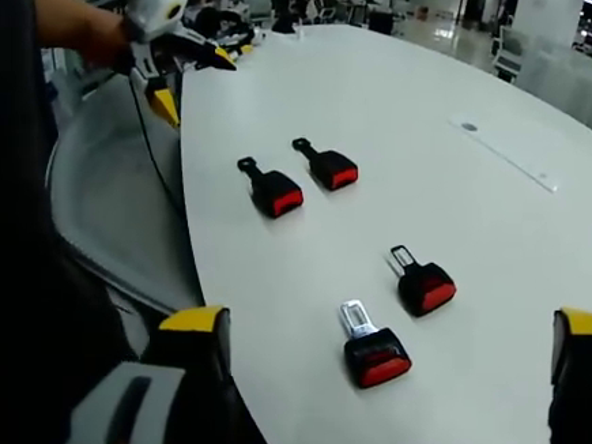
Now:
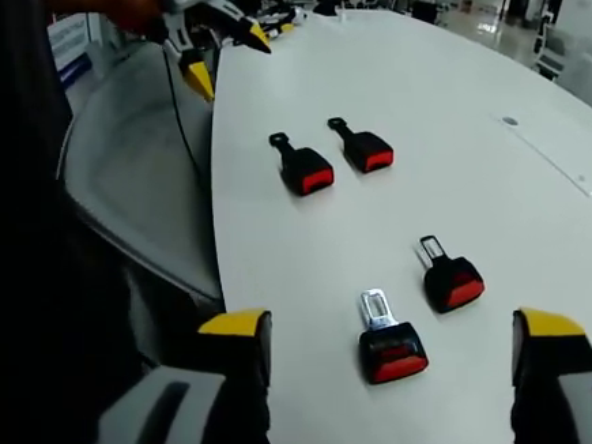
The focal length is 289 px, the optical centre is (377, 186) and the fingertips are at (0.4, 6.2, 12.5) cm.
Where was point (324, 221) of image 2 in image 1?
[297, 241]
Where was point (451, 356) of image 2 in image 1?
[431, 356]
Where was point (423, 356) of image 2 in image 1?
[406, 358]
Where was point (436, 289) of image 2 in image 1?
[410, 295]
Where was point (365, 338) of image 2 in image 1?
[349, 346]
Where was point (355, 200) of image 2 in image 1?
[325, 218]
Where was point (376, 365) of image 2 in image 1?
[362, 371]
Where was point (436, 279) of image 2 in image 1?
[409, 286]
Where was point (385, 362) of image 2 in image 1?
[371, 367]
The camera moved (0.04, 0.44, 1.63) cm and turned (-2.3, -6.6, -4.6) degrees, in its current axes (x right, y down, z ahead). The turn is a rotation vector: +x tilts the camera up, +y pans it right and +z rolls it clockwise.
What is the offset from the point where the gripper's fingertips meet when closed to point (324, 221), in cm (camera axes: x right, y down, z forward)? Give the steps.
Match in image 1: (297, 241)
Lens distortion: small
Corrected for the turn = (297, 241) rotated by (2.3, 6.6, 4.6) degrees = (329, 223)
Disparity in x = 329 − 324 = 5 px, too small to triangulate
Estimated depth ≈ 33.4 cm
Right of the camera = (x − centre x) × depth ÷ focal length = (324 − 377) × 33.4 ÷ 289 = -6.1 cm
Down from the camera = (y − centre y) × depth ÷ focal length = (221 − 186) × 33.4 ÷ 289 = 4.0 cm
From the fingertips = (right, down, depth) − fingertips = (-6.1, 4.0, 33.4) − (0.4, 6.2, 12.5) = (-6.5, -2.2, 20.9) cm
Is that point where the fingertips would close? no
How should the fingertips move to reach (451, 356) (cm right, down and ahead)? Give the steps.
Match in image 1: (431, 356)
Lens distortion: too large to triangulate
Estimated depth ≈ 22.6 cm
Right of the camera ≈ 6.8 cm
Down from the camera ≈ 15.6 cm
From the fingertips = (right, down, depth) − fingertips = (6.8, 15.6, 22.6) − (0.4, 6.2, 12.5) = (6.4, 9.4, 10.1) cm
Is that point where the fingertips would close? no
